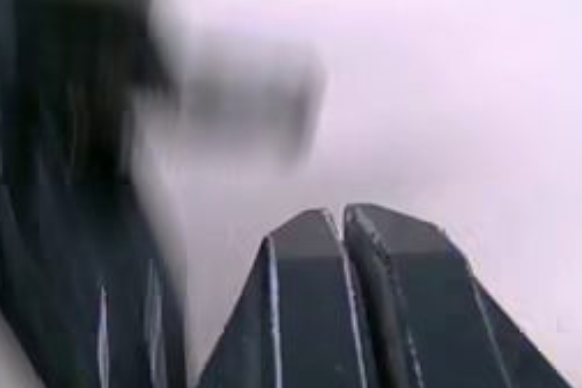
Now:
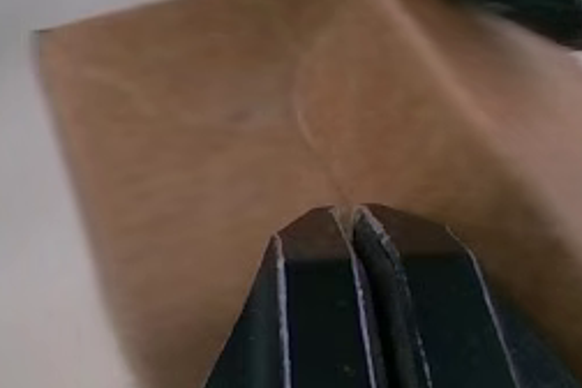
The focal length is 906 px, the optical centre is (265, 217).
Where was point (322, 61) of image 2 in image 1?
out of view
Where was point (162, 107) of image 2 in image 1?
out of view
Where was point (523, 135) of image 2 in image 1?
out of view
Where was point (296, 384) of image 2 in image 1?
on the gripper
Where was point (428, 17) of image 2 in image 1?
out of view
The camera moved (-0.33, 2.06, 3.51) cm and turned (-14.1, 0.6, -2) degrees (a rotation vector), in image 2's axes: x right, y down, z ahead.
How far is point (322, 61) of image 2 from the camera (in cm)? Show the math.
Match in image 1: out of view, so can't triangulate
Depth: about 11.6 cm
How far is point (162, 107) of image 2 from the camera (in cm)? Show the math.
Match in image 1: out of view, so can't triangulate
Depth: about 11.6 cm
